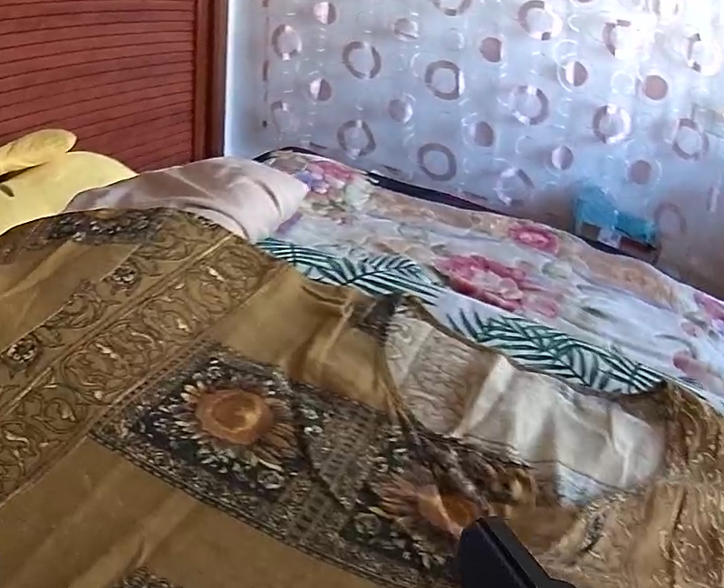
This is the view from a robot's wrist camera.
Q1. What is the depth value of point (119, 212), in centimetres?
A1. Roughly 33 centimetres.

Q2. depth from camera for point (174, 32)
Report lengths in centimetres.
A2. Its depth is about 109 centimetres.

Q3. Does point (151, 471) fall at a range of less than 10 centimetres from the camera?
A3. no

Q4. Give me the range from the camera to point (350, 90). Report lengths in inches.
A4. About 81 inches.

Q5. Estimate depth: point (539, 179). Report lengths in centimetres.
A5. 195 centimetres from the camera.

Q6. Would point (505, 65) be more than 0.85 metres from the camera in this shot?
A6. yes

